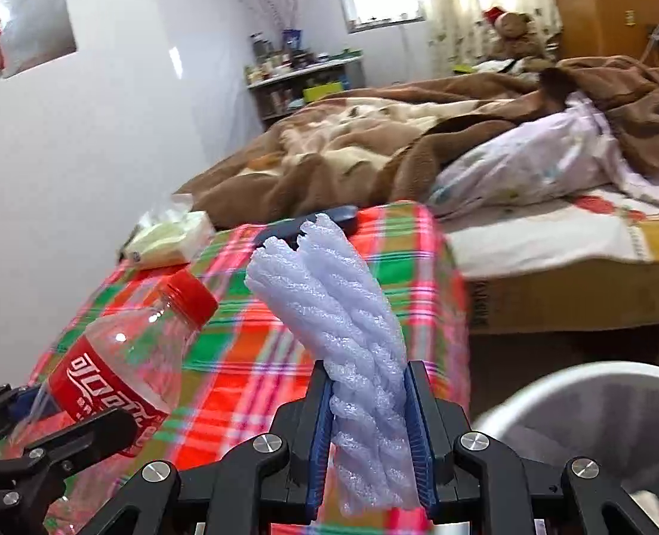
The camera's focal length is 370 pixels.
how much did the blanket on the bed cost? i can't tell what it cost from a photo.
Say the depth of the white bin near (620, 380). Seen from the camera, the white bin near (620, 380) lies at a depth of 7.9 inches.
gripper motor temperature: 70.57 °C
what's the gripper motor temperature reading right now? the gripper motor is reading 70.57 °C.
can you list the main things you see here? there's a bottle with a red label, a twisted white item, black grippers, a plaid cloth, a pack of tissues, a dark object on the cloth, a white bin, a bed with a brown blanket, a shelf with stuff on it and a teddy bear.
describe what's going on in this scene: a black gripper is holding a white, twisted, foamy-looking item in what looks like a bedroom. behind it there's a surface covered with a colorful plaid cloth, and an unmade bed with a brown blanket. another gripper on the left has a clear plastic bottle with a red cap, and there's a white bin on the right.
Let me know the depth of the spot at (117, 401). Relative to the camera, the spot at (117, 401) sits at a depth of 5.0 inches.
